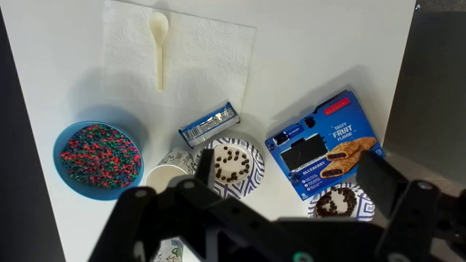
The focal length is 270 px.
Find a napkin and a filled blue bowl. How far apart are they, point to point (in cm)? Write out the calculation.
Napkin: at (207, 62), depth ~ 52.2 cm
Filled blue bowl: at (87, 193), depth ~ 55.9 cm
Gap in the image plane ~ 36.7 cm
Depth gap = 55.9 - 52.2 = 3.7 cm
Total distance = sqrt(gap in the image plane**2 + depth gap**2) = sqrt(36.7**2 + 3.7**2) = 36.9 cm
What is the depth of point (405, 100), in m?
1.10
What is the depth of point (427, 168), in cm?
109.9
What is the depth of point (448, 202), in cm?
11.2
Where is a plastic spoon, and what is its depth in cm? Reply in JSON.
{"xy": [160, 49], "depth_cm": 50.9}
